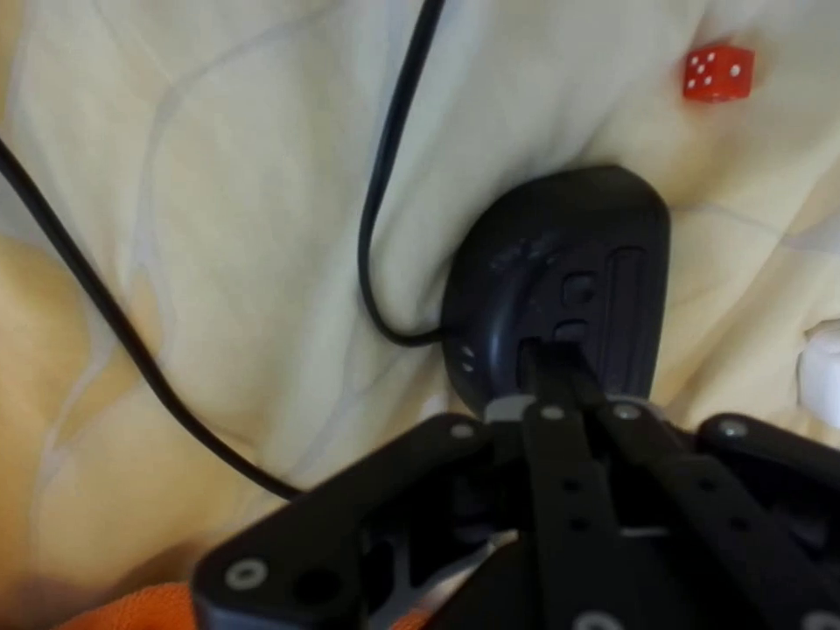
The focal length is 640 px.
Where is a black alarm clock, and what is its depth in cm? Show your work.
Location: (490, 271)
Edges: (443, 298), (667, 278)
Size in pixels = sqrt((667 - 443)^2 + (298 - 278)^2) = 225 px
Actual size ≈ 7.0 cm
Distance = focal length * actual size / size in pixels = 640 * 7.0 / 225 = 19.9 cm
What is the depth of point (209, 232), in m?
0.190
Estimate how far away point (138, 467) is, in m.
0.213
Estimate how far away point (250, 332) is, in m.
0.205
